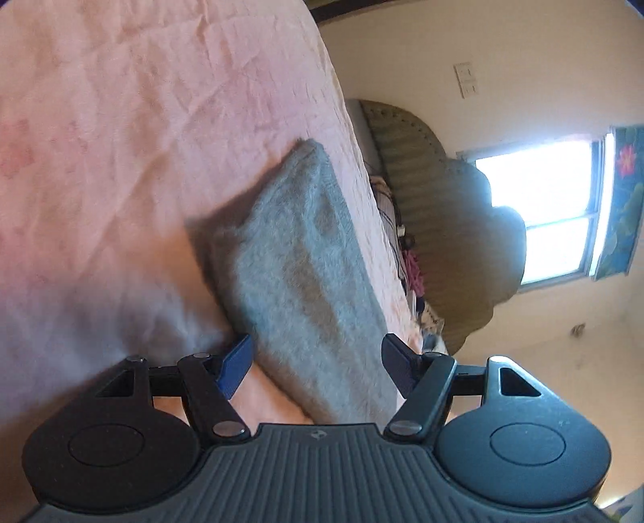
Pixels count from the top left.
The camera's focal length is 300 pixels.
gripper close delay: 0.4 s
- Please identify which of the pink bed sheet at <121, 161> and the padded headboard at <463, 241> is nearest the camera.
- the pink bed sheet
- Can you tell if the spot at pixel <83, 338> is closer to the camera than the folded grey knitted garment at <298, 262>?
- yes
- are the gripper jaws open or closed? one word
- Open
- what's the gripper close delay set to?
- 0.4 s
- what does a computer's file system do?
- It organizes how files are stored on a drive and found again later.
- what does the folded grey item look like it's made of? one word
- Fabric
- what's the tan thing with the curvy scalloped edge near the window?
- a padded headboard
